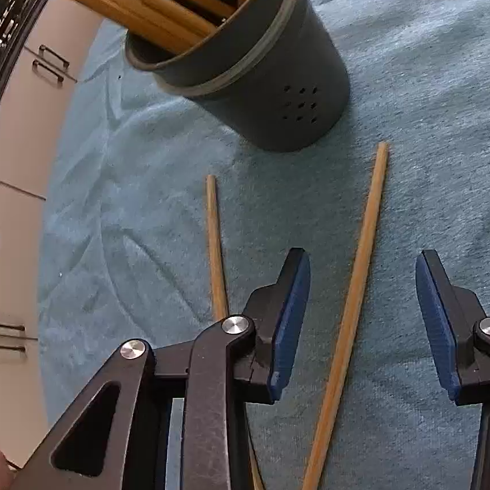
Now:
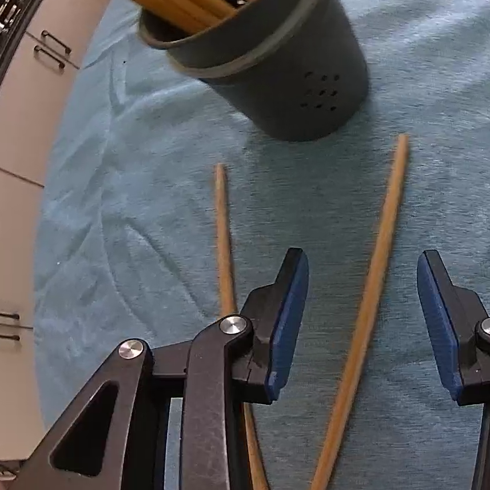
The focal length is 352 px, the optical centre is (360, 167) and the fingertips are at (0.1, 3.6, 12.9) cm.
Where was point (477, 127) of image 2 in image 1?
[456, 133]
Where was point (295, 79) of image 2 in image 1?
[276, 93]
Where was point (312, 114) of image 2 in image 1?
[294, 125]
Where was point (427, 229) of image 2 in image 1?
[407, 234]
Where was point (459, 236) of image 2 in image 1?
[439, 240]
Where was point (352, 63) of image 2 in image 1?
[331, 75]
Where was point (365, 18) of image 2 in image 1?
[347, 28]
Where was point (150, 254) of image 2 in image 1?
[147, 264]
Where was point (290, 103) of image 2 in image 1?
[272, 116]
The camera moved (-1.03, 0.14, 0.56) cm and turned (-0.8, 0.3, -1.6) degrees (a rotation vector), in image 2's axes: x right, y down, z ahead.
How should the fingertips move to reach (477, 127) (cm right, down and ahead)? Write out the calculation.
In image 1: (456, 133)
Lens distortion: too large to triangulate
Depth ≈ 16.5 cm
Right of the camera ≈ 5.7 cm
Down from the camera ≈ -1.9 cm
From the fingertips = (right, down, depth) - fingertips = (5.7, -1.9, 16.5) - (0.1, 3.6, 12.9) = (5.6, -5.5, 3.6) cm
Would closing now pinch that exact spot? no
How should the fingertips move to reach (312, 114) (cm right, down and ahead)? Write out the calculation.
In image 1: (294, 125)
Lens distortion: small
Without the rotation = (294, 125) rotated by (0.8, -0.3, 1.6) degrees = (293, 118)
Shift in x = 293 - 312 = -19 px
Pixels from centre = 293 - 360 = -67 px
Depth = (focal length · move right - pixels from centre · move ahead) / shift = (352 · (-1.03) - (-67) · 0.56) / (-19) = (-362.56 - (-37.52)) / (-19) = -325.04 / (-19) = 17.1 cm
Right of the camera = (x - centre x) · depth / focal length = (312 - 360) · 17.1 / 352 = -2.3 cm
Down from the camera = (y - centre y) · depth / focal length = (114 - 167) · 17.1 / 352 = -2.6 cm
From the fingertips = (right, down, depth) - fingertips = (-2.3, -2.6, 17.1) - (0.1, 3.6, 12.9) = (-2.4, -6.2, 4.2) cm
Would closing now pinch that exact spot? no
